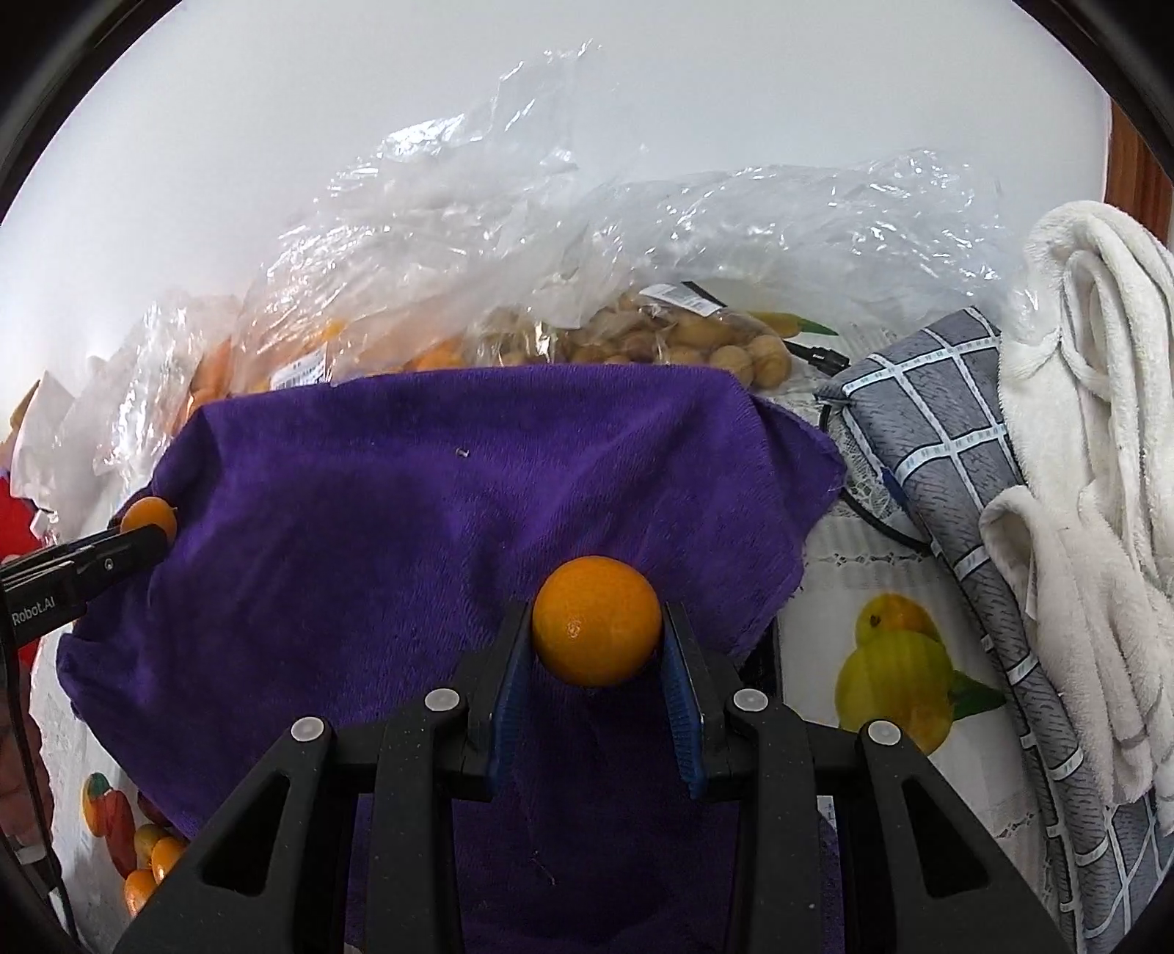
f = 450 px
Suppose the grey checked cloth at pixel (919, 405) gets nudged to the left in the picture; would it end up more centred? yes
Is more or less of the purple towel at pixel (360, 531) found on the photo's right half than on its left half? less
